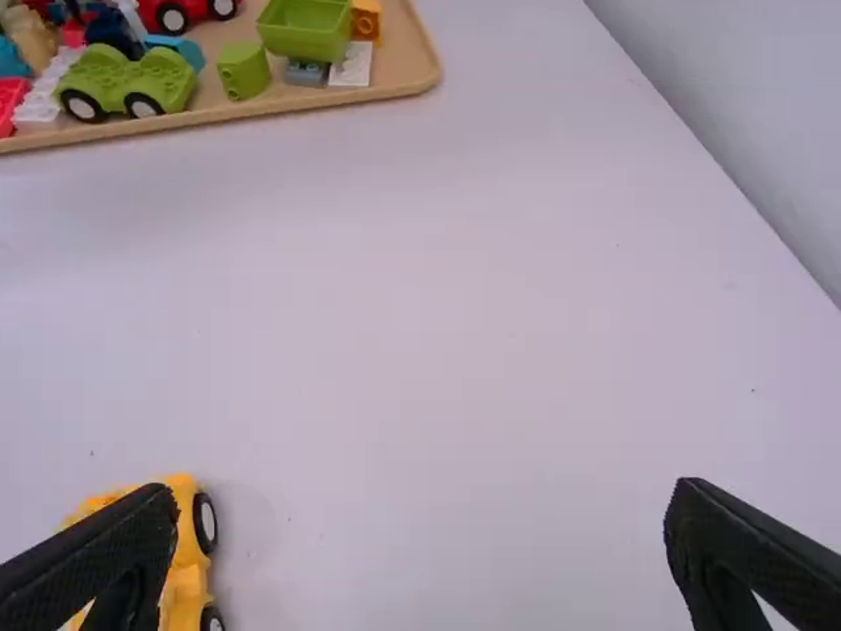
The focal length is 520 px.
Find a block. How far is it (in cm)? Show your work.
Location: (351, 72)
Edges: (334, 63), (371, 63)
Apparent size = 371 - 334 = 37 px
Physical size ~ 3.0 cm
Depth = focal length * physical size / apparent size = 520 * 3.0 / 37 = 42.2 cm
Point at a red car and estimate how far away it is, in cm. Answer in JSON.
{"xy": [171, 25], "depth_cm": 45.5}
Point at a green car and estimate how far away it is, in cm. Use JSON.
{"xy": [103, 84], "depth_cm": 37.8}
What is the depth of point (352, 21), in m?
0.44
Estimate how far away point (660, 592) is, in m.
0.23
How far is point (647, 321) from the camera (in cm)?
31.0
